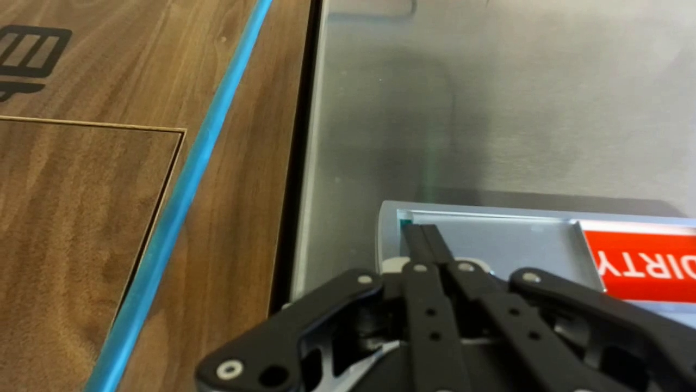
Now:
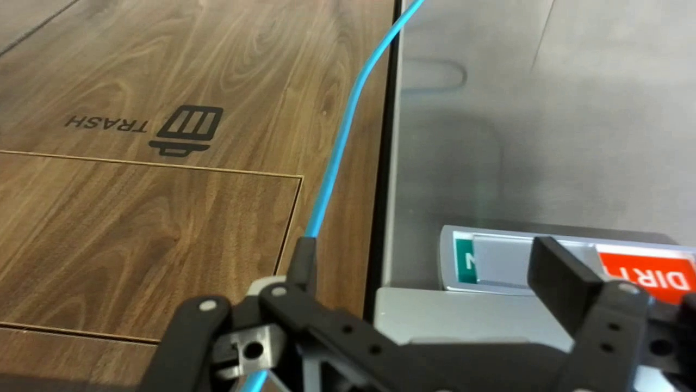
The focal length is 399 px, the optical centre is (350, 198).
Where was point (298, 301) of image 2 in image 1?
on the gripper
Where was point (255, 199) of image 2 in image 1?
[109, 165]
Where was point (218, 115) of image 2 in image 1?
[63, 40]
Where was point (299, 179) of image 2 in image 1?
[179, 134]
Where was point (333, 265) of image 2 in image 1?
[222, 264]
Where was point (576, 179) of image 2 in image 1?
[551, 132]
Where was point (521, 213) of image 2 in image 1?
[481, 180]
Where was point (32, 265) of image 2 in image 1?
out of view
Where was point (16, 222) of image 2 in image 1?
out of view
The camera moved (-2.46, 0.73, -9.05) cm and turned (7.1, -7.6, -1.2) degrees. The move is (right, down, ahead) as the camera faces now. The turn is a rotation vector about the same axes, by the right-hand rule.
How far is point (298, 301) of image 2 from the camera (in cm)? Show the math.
Match in image 1: it moves with the camera, so can't triangulate
Estimated depth ≈ 11.0 cm
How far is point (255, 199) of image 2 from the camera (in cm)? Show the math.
Match in image 1: (109, 165)
Lens distortion: small
Corrected for the turn = (109, 165) rotated by (-7.1, 7.6, 1.2) degrees = (177, 211)
Disparity in x = 177 - 255 = -78 px
Pixels from centre = 177 - 350 = -173 px
Depth = (focal length * move right - pixels from centre * move ahead) / disparity = (399 * (-2.46) - (-173) * (-9.05)) / (-78) = (-981.54 - 1565.65) / (-78) = -2547.19 / (-78) = 32.7 cm
